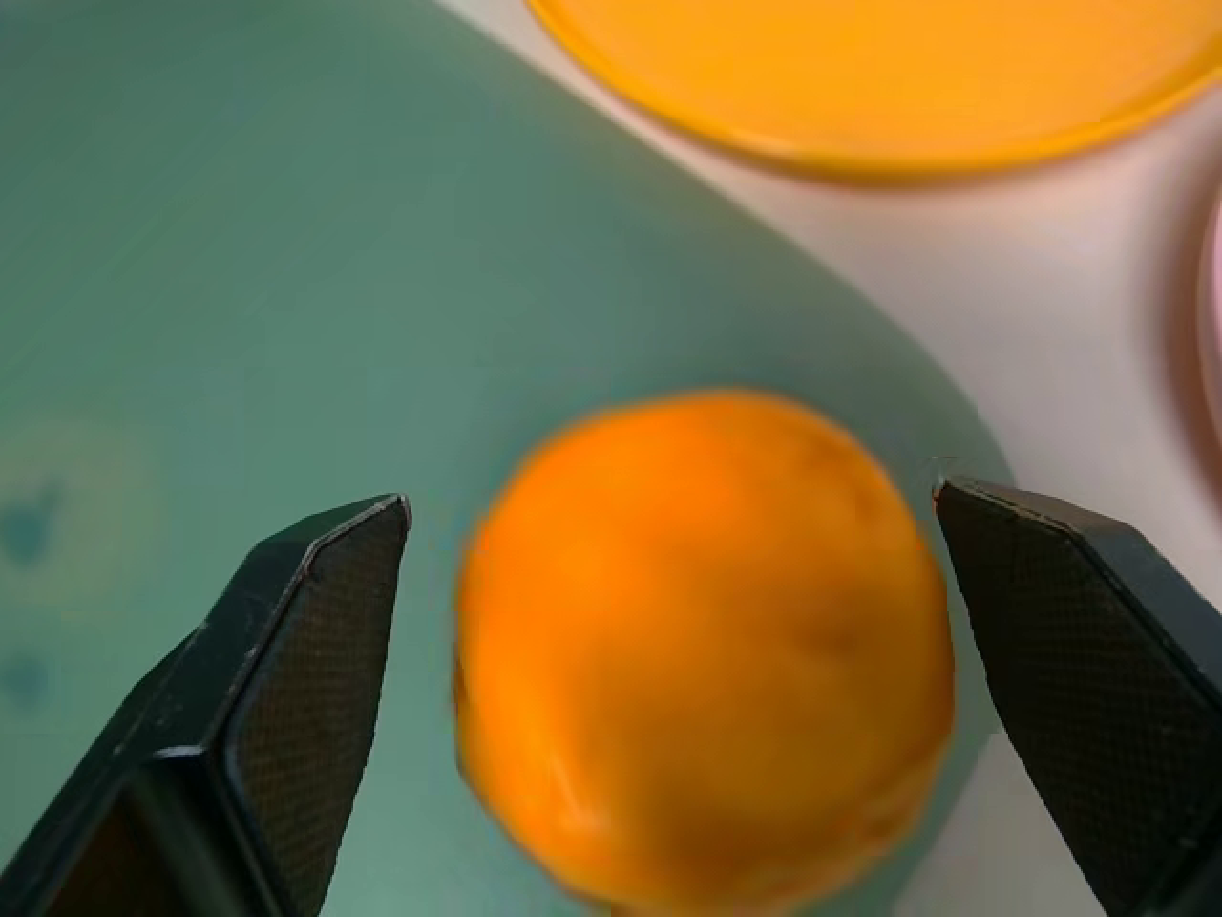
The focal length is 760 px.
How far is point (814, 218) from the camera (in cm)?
17.9
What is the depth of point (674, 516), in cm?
8.3
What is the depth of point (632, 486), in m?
0.09
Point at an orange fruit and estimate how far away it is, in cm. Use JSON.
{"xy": [707, 663], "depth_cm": 7.8}
